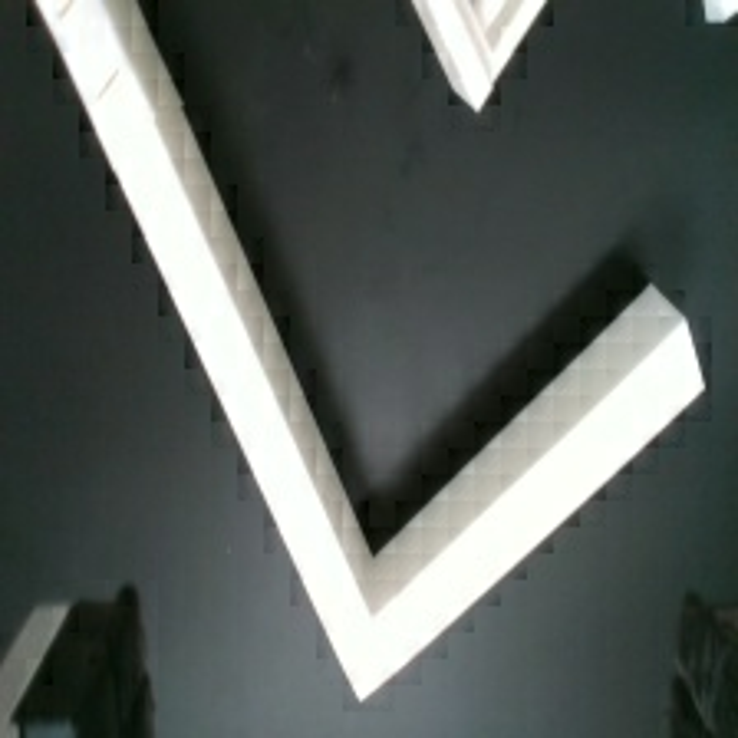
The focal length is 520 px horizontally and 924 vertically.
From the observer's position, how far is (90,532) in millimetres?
267

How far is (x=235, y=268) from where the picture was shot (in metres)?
0.222

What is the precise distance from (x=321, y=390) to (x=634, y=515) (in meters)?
0.159

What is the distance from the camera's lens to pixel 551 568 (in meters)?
0.266

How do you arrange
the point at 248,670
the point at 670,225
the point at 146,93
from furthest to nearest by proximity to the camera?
the point at 248,670, the point at 670,225, the point at 146,93

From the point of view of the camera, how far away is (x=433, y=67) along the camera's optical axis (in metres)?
0.221

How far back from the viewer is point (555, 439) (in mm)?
224

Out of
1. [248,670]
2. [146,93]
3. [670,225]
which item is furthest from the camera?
[248,670]

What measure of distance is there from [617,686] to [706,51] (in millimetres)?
182

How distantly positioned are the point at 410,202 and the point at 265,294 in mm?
71

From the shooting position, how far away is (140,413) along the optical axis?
25.4 cm

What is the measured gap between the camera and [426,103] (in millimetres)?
224

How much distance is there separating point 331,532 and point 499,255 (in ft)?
0.339

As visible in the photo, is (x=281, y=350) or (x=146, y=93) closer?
(x=146, y=93)

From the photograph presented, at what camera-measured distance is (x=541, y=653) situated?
27.6cm

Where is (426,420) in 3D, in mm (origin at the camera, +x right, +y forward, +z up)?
(25, 252, -16)

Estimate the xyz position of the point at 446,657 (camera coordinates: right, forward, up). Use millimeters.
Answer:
(38, 278, -88)

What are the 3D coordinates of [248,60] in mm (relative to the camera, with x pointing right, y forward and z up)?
(-53, 221, 72)

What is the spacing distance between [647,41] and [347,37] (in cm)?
12.5

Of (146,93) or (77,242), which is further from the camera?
(77,242)

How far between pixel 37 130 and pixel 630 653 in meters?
0.320

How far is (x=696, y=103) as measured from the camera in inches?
8.73
